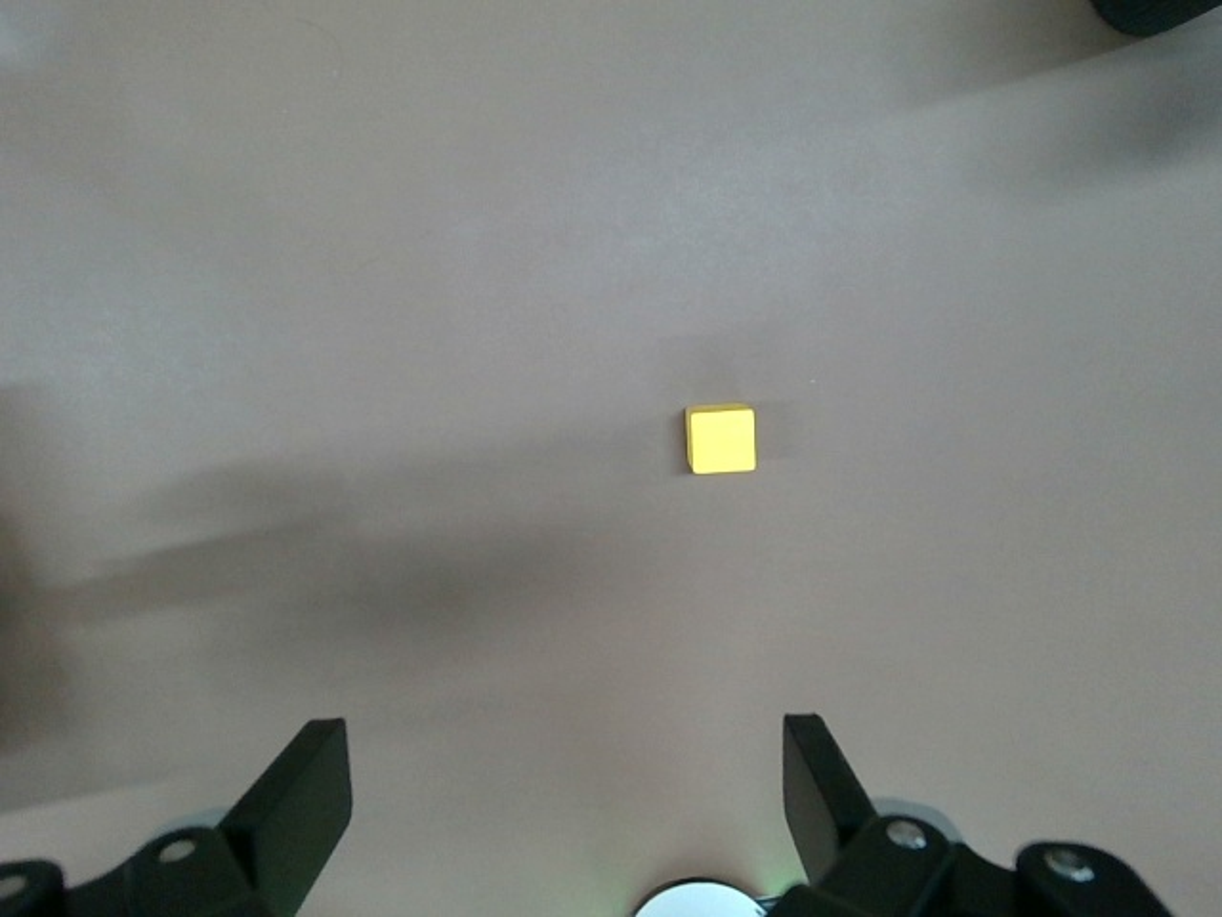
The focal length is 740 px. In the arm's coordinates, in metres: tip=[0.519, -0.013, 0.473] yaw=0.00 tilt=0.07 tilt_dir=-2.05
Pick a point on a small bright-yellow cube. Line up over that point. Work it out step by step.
Small bright-yellow cube: pixel (718, 430)
Where the gripper would land: (615, 430)
Error right in the image ≈ 0.083 m
Error up in the image ≈ 0.006 m
Image right, in the arm's axes = (cos(yaw), sin(yaw)) = (cos(0.00), sin(0.00)) = (1.000, 0.000)
Image up, in the arm's axes = (-sin(yaw), cos(yaw)) = (0.000, 1.000)
Move = error right · image right + error up · image up = 0.083 · (1.000, 0.000) + 0.006 · (0.000, 1.000) = (0.083, 0.006) m
Target = tip + move = (0.519, -0.013) + (0.083, 0.006) = (0.602, -0.007) m
Distance to move = √(0.083² + 0.006²) = 0.083 m
Already lined up (within 0.02 m)? 0.083 ≥ 0.02, so no
